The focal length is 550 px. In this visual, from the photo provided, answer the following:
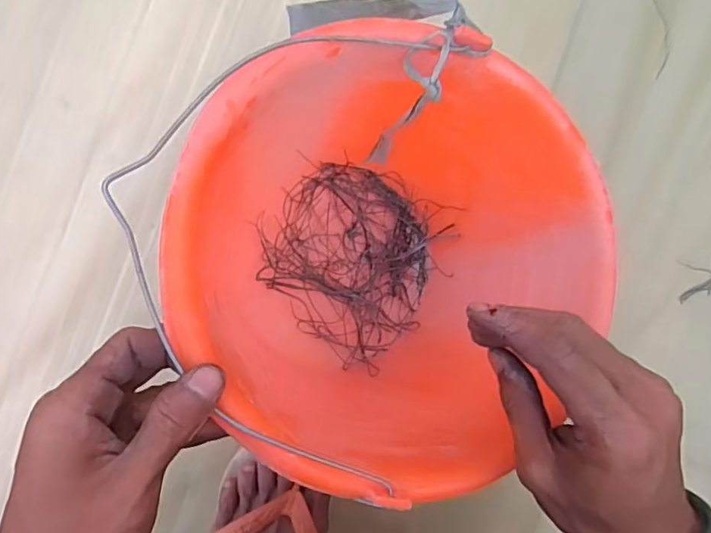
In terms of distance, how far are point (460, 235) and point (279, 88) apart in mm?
193

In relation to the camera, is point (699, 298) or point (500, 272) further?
point (699, 298)

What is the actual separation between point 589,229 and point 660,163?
0.23 meters

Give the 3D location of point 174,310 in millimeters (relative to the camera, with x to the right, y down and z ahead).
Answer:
(-78, 19, 239)

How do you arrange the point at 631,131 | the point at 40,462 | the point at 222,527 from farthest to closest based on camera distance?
1. the point at 631,131
2. the point at 222,527
3. the point at 40,462

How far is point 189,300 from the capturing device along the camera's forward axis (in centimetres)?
24.2

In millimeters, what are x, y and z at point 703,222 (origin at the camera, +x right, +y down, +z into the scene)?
(316, -39, 502)

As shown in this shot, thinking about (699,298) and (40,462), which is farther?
(699,298)

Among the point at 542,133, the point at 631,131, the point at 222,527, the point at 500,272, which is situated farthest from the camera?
the point at 631,131

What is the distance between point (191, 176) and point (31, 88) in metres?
0.28

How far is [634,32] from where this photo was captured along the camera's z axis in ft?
1.57

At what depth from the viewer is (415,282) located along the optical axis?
1.450ft

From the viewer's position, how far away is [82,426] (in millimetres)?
214

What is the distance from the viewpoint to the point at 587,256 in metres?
0.32

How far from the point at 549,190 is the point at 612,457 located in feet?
0.57

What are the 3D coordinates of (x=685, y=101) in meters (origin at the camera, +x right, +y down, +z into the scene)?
(0.290, -0.146, 0.487)

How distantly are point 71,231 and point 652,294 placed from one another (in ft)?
1.64

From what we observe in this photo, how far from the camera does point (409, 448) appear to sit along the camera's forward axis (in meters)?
0.31

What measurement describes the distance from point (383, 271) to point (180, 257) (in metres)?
0.21

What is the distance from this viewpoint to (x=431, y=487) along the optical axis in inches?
11.12

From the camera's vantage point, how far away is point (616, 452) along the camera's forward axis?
0.21 m

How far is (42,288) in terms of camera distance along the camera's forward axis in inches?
17.13

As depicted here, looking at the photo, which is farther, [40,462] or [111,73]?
[111,73]
